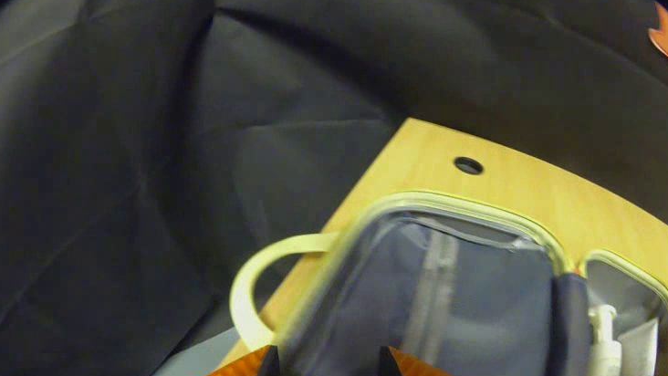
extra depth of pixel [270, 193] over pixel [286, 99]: 9 cm
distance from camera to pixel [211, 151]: 54 cm
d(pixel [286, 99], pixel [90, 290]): 56 cm
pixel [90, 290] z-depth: 36 cm
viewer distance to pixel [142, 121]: 38 cm
